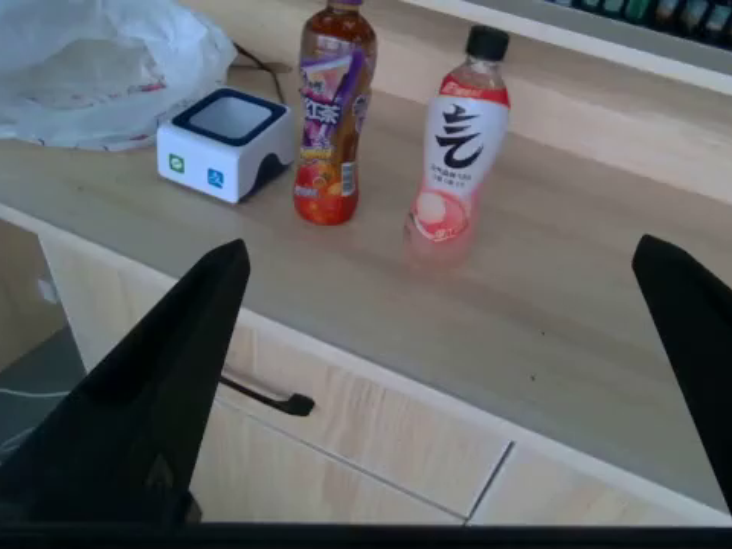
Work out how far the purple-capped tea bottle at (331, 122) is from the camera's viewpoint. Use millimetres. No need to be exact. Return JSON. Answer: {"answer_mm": 435}
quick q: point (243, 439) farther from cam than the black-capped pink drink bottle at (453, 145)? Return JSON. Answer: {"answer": true}
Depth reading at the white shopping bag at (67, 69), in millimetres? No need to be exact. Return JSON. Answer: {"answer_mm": 694}
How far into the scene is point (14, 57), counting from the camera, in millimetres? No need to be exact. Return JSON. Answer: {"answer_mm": 639}
